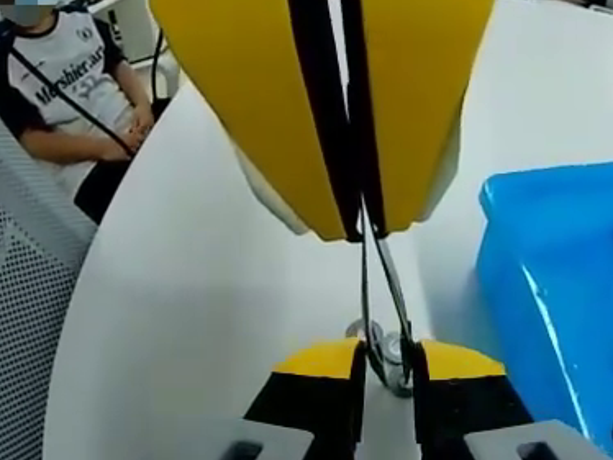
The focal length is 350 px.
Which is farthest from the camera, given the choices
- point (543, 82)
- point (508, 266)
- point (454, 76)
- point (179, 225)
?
point (543, 82)

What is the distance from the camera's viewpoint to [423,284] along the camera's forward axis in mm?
158

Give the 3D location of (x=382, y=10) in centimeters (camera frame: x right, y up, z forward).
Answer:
(0.8, 2.7, 3.5)

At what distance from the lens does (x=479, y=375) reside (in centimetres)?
7.7

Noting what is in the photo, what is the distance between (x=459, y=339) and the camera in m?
0.14

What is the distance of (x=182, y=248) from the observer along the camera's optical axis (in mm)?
201

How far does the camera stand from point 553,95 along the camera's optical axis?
0.24 metres

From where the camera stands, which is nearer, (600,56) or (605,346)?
(605,346)

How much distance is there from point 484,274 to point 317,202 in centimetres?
12.3

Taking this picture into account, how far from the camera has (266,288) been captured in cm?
17.4

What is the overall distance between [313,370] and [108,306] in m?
0.15

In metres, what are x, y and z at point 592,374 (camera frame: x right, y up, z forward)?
(0.118, -0.071, 0.104)

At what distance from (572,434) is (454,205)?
0.15m

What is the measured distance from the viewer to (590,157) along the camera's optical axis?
0.19 metres

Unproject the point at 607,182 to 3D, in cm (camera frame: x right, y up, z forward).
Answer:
(14.0, 1.9, 11.7)

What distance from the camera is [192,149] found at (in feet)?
0.88

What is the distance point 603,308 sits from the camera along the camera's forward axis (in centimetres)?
12.0

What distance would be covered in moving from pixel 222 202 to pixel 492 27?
439mm

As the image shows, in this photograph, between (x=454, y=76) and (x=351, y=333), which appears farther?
(x=351, y=333)

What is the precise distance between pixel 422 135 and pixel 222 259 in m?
0.16

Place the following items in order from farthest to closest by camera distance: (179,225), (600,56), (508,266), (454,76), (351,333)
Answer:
(600,56)
(179,225)
(351,333)
(508,266)
(454,76)

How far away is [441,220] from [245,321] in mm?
117

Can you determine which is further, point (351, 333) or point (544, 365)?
point (351, 333)
